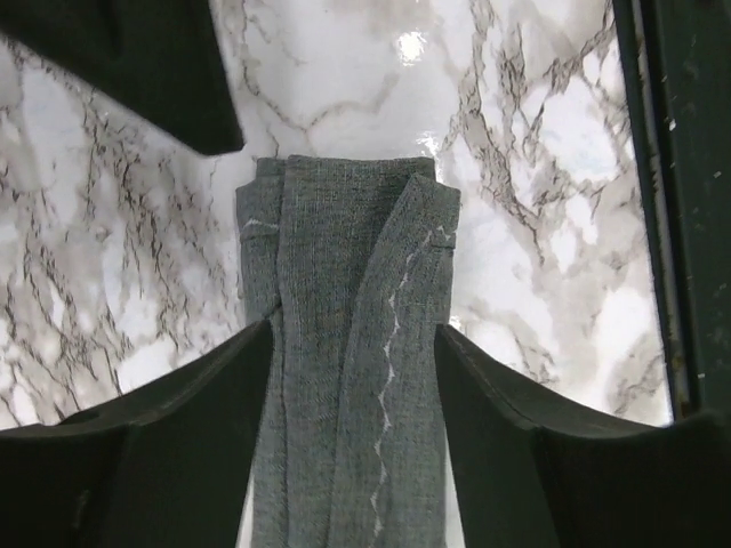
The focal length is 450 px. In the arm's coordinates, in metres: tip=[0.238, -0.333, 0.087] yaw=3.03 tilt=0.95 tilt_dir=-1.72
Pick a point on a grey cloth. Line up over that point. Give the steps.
Grey cloth: pixel (348, 240)
Where the gripper would land: (348, 330)
Gap right in the picture ≈ 0.001 m
Gap up in the picture ≈ 0.040 m
Picture right, in the arm's axes = (cos(yaw), sin(yaw)) = (cos(3.03), sin(3.03)) = (-0.994, 0.111)
Picture up, in the arm's axes = (-sin(yaw), cos(yaw)) = (-0.111, -0.994)
Move = gap right × picture right + gap up × picture up = 0.001 × (-0.994, 0.111) + 0.040 × (-0.111, -0.994) = (-0.005, -0.040) m
Target = tip + move = (0.238, -0.333) + (-0.005, -0.040) = (0.233, -0.373) m
Length of the move = √((-0.005)² + (-0.040)²) = 0.040 m
Already lined up (within 0.02 m)? 0.040 ≥ 0.02, so no
